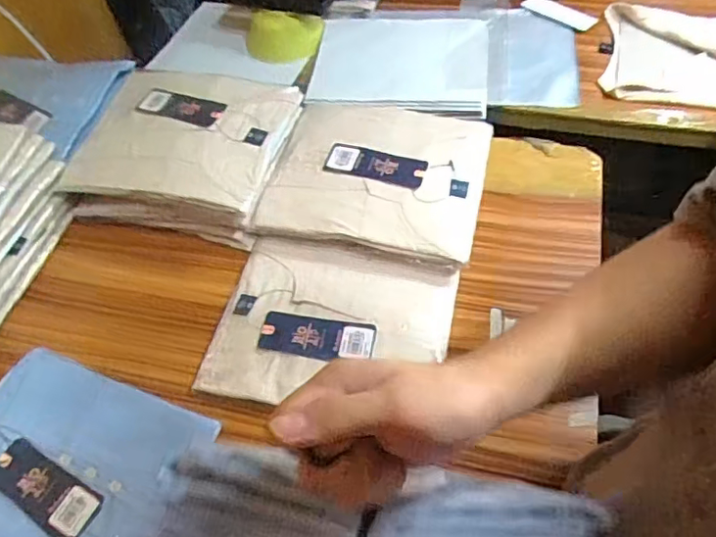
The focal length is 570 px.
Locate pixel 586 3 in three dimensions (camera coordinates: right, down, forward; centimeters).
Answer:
(37.0, -43.0, 92.2)

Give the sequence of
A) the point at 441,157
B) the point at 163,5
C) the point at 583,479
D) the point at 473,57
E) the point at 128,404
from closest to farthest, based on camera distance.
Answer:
1. the point at 583,479
2. the point at 128,404
3. the point at 441,157
4. the point at 473,57
5. the point at 163,5

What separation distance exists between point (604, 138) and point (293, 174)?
1.472 ft

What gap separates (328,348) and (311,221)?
0.15 metres

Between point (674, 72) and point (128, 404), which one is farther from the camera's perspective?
point (674, 72)

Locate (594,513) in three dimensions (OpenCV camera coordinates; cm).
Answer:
(13.2, 13.7, 31.8)

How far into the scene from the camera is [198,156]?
66.0 cm

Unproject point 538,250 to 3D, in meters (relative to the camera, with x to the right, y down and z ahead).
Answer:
(0.211, -0.021, 0.665)

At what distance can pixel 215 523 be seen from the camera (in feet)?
1.08

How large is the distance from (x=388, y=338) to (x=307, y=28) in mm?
525

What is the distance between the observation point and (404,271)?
637mm

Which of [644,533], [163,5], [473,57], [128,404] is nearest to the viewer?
[644,533]

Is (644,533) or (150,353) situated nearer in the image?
(644,533)

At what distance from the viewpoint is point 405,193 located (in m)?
0.65

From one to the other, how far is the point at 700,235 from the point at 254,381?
410 mm

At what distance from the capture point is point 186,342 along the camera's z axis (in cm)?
62.7

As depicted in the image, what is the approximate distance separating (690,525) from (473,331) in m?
0.35

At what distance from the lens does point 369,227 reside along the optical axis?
63.4 centimetres

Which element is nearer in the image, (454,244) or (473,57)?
(454,244)

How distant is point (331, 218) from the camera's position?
25.29 inches

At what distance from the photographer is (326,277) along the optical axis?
64.0 cm

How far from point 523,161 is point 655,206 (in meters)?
0.22

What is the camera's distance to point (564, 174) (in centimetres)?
72.6
